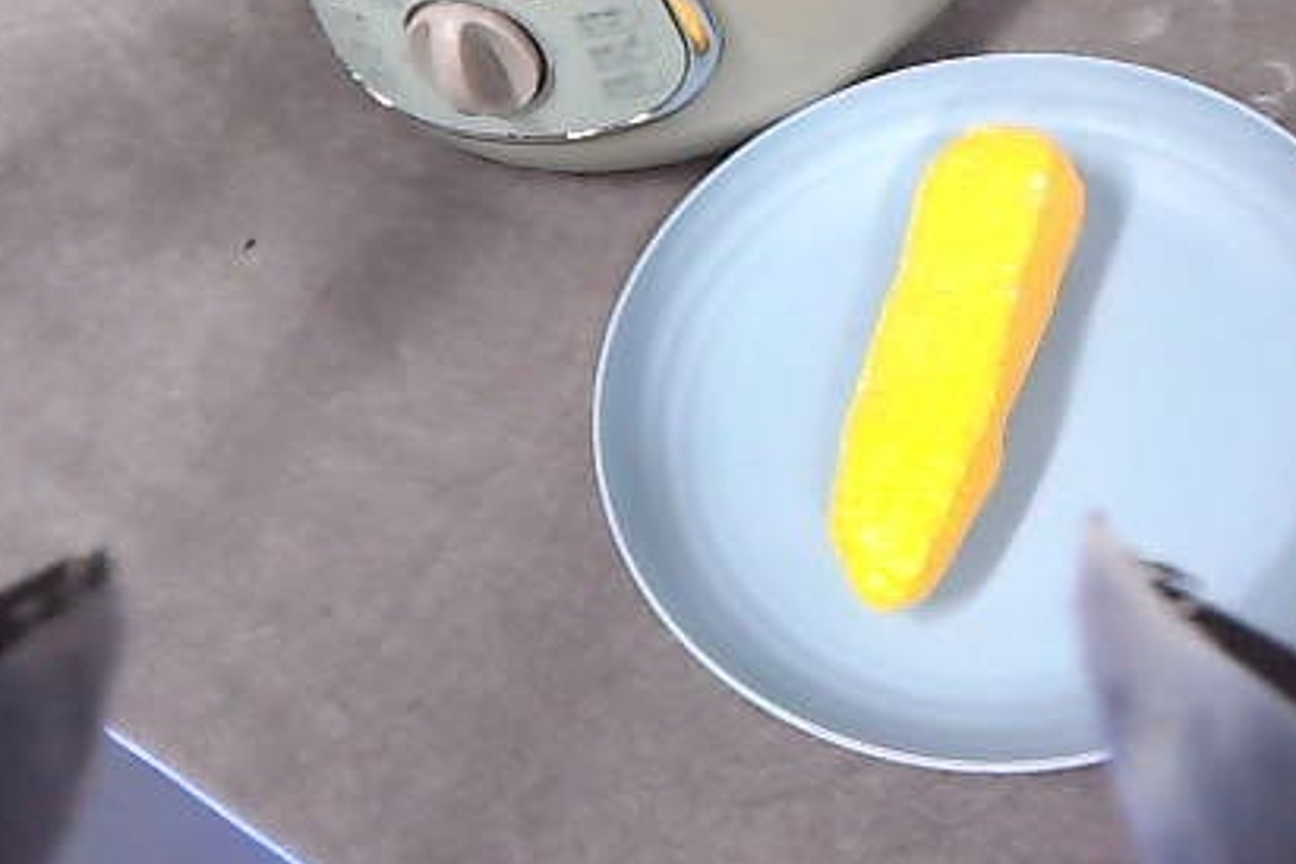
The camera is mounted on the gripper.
Was the camera aimed too far left to have the glossy yellow corn cob centred?
Yes.

To hide the glossy yellow corn cob, which half of the photo should you cover, the right or left?
Right.

If this photo were printed on thin paper, held up to a light and viewed from the back, on which side would the light-blue plate at (1225, 395) be: left or right?
Left.

